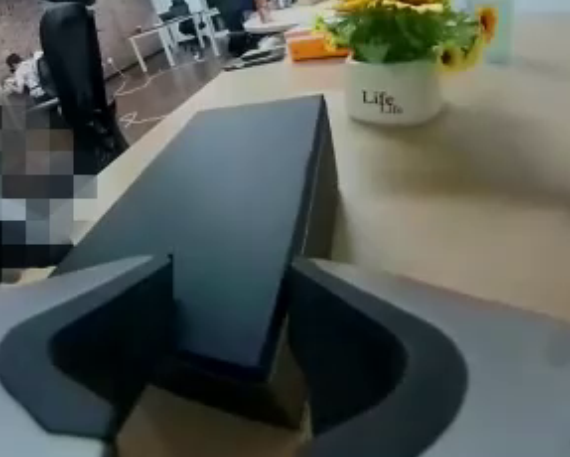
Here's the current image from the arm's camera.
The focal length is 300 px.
the box located at [239, 205] vs pixel [485, 72] farther	pixel [485, 72]
pixel [255, 177] vs pixel [459, 191] farther	pixel [459, 191]
pixel [108, 316] vs pixel [279, 74] farther	pixel [279, 74]
pixel [116, 275] vs pixel [475, 283] farther	pixel [475, 283]
